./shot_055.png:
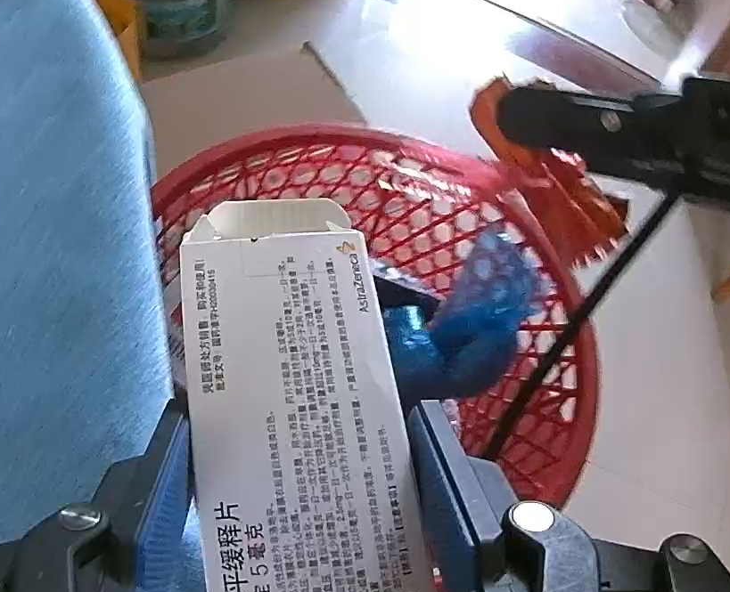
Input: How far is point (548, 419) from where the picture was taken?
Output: approx. 26.4 cm
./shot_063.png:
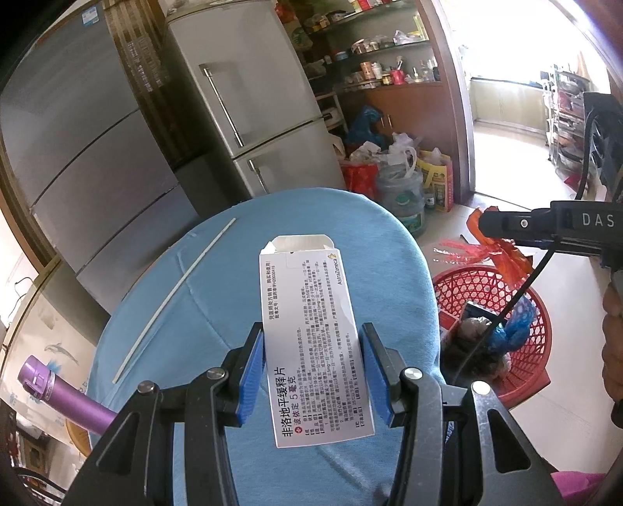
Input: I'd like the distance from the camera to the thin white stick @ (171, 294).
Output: approx. 50.6 cm
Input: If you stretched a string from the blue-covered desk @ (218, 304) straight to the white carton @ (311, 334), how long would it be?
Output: approx. 36.1 cm
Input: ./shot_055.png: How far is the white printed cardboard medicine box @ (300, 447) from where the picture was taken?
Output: approx. 10.9 cm
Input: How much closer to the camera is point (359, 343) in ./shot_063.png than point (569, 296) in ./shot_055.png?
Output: 16.1 cm
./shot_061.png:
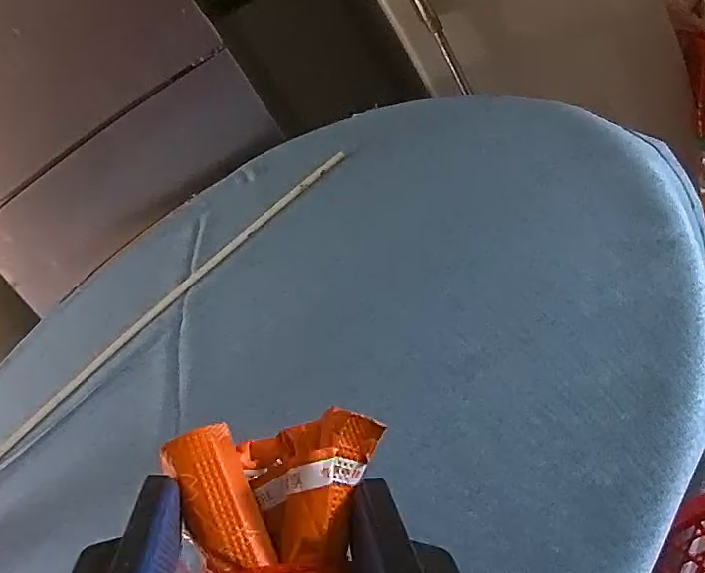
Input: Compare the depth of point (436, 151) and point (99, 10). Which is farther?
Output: point (99, 10)
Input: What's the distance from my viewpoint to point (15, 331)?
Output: approx. 124.6 cm
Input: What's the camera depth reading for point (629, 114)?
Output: approx. 103.7 cm
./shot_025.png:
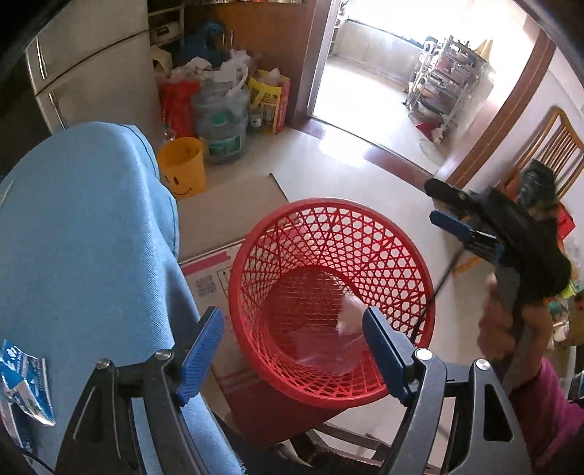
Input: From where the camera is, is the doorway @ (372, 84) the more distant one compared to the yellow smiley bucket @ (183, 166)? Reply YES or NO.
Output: YES
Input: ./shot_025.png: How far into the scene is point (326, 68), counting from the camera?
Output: approx. 205.4 cm
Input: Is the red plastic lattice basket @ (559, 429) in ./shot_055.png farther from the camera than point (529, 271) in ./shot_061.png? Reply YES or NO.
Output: NO
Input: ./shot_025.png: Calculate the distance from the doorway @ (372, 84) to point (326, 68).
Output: approx. 59.6 cm
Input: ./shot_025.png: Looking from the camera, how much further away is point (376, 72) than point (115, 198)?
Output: approx. 223.4 cm
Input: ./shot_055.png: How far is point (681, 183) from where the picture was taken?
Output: approx. 12.3 cm
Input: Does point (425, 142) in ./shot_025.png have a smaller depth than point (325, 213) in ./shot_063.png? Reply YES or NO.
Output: NO
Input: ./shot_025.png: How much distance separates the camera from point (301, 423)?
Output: approx. 20.1 cm
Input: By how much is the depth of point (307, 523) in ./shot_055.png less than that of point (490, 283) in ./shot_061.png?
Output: 31.1 cm
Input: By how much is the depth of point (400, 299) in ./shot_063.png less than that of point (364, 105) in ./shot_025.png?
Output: 130.0 cm
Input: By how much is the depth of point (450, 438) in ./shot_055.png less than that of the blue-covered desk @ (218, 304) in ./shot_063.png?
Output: 31.7 cm
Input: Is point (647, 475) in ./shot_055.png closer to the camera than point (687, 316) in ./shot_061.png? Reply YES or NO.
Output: NO
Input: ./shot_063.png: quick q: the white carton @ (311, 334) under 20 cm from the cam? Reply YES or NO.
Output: YES
